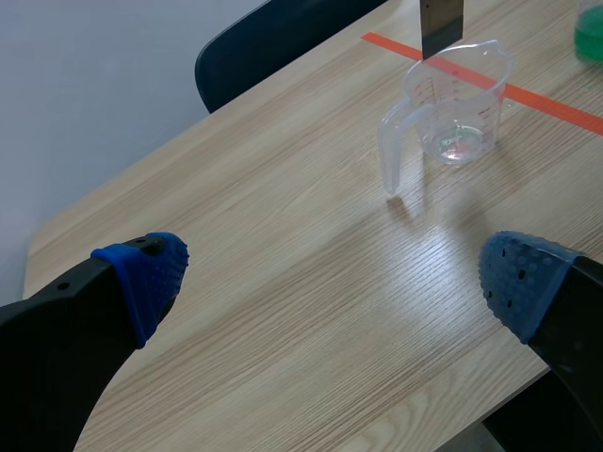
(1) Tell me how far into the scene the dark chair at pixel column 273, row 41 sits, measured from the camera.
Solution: 66.9 centimeters
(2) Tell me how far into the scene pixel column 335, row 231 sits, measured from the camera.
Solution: 38.5 centimeters
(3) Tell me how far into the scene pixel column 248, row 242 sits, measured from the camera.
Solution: 42.1 centimeters
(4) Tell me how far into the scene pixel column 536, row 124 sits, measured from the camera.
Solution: 37.4 centimeters
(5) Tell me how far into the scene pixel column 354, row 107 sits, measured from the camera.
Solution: 50.6 centimeters
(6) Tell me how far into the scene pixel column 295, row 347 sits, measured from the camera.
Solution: 32.1 centimeters
